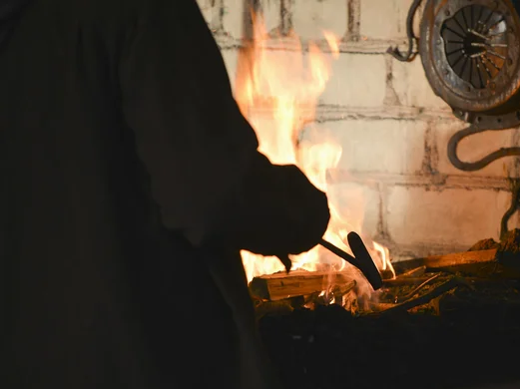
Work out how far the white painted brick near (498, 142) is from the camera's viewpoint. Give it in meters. 2.34 m
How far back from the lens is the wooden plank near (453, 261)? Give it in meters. 2.22 m
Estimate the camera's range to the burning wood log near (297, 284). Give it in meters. 2.23 m
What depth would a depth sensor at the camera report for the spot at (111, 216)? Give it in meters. 1.47 m
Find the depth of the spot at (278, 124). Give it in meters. 2.52 m
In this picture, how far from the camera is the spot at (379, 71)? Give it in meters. 2.45 m
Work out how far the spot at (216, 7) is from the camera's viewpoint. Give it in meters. 2.54 m
